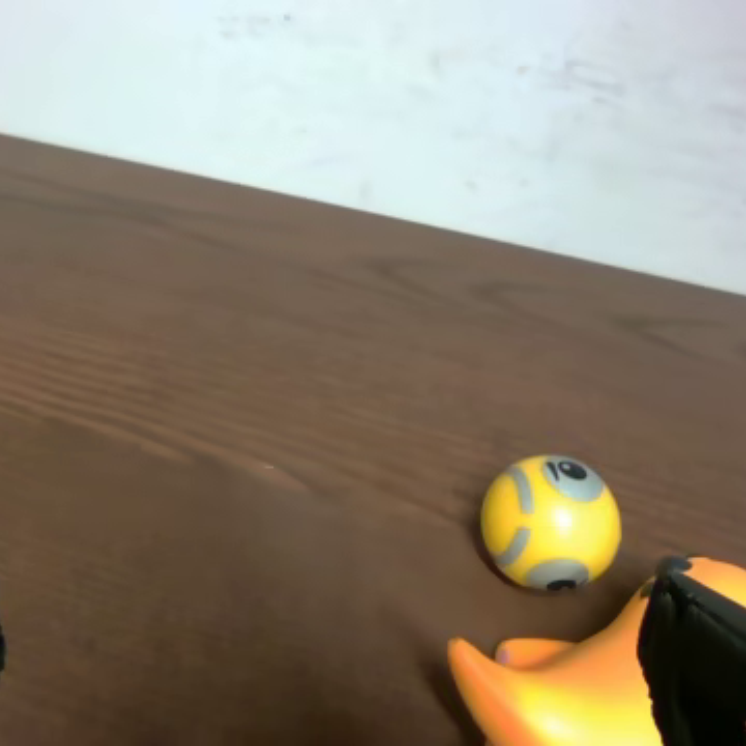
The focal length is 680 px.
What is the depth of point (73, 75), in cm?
61.0
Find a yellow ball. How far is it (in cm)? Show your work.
Pixel: (550, 521)
Endpoints: (481, 523), (620, 523)
Size in pixels = 620 - 481 = 139 px
Physical size ~ 5.6 cm
Depth = focal length * physical size / size in pixels = 680 * 5.6 / 139 = 27.4 cm
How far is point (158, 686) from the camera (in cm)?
24.5
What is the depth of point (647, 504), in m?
0.359
